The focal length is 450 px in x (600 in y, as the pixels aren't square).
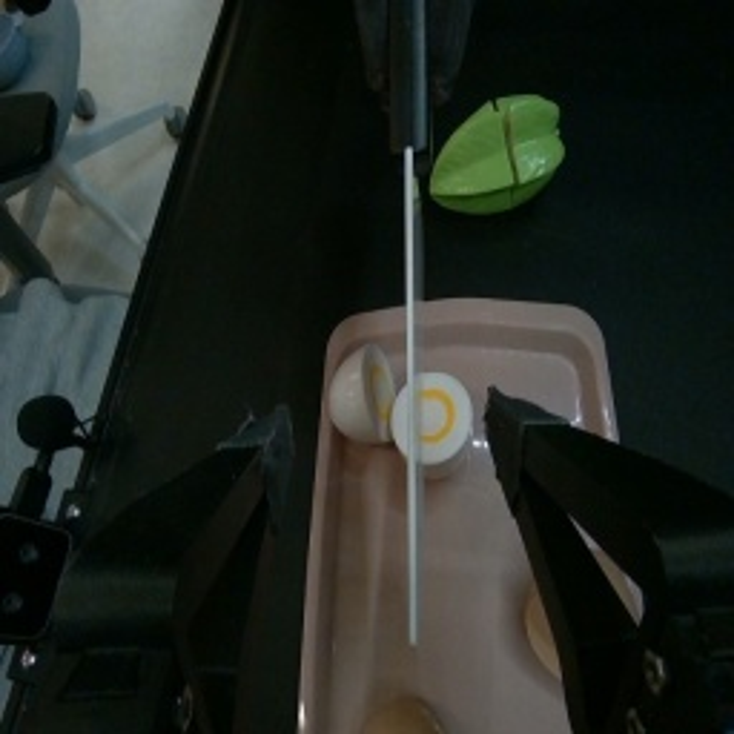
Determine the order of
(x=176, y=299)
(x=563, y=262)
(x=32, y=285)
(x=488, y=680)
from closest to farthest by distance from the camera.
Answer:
(x=488, y=680) → (x=563, y=262) → (x=176, y=299) → (x=32, y=285)

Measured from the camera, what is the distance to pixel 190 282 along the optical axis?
0.314 metres

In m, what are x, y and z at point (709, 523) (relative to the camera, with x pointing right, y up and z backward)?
(0.059, -0.020, -0.077)

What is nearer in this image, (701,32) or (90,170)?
(701,32)

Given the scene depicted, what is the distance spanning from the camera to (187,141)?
1.205 ft

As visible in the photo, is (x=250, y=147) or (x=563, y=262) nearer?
(x=563, y=262)

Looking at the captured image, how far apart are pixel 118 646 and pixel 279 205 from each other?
28.3cm

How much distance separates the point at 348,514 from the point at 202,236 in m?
0.193

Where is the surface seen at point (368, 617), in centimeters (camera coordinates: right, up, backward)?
(0.0, -9.2, -21.7)

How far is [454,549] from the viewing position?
0.221m

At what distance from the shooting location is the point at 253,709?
215 mm

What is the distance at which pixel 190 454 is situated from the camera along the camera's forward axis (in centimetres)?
26.8

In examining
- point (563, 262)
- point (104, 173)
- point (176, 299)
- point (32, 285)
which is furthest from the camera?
point (104, 173)

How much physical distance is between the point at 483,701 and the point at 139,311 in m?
0.279

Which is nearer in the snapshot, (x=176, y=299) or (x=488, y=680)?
(x=488, y=680)

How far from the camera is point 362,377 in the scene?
220 mm

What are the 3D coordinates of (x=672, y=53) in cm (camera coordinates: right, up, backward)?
(19.8, 15.3, -29.2)

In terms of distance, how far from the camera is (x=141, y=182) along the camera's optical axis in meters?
1.632

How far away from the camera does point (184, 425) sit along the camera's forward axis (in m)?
0.275

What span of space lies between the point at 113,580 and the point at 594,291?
24.2cm

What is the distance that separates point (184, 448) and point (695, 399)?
0.275 m

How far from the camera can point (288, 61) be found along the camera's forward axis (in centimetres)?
38.2

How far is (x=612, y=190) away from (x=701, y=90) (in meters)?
0.085
